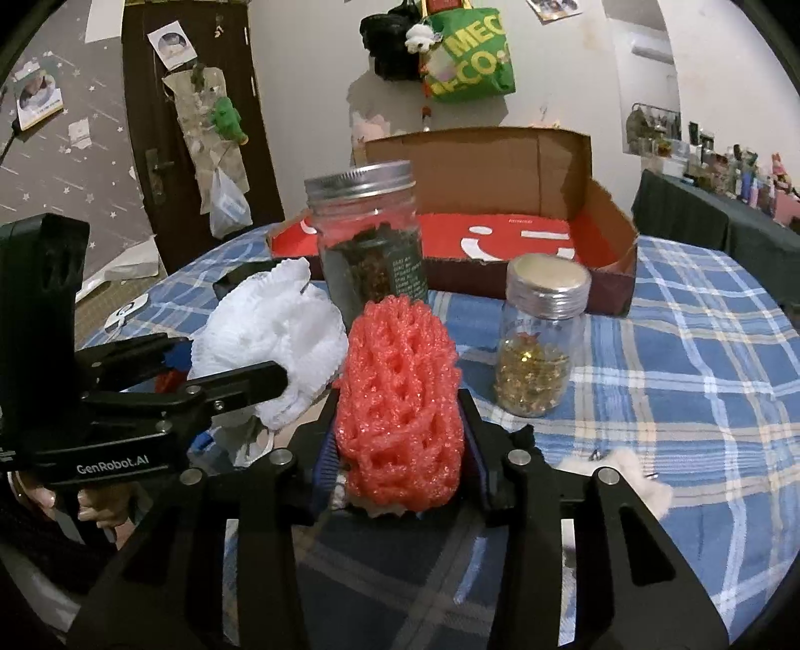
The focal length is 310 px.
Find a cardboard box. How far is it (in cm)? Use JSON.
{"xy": [504, 174], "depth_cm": 40.6}
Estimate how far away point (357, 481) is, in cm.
8.1
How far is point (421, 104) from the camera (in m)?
1.078
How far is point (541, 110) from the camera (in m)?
0.904
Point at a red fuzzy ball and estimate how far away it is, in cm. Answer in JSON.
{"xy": [398, 416], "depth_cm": 8.4}
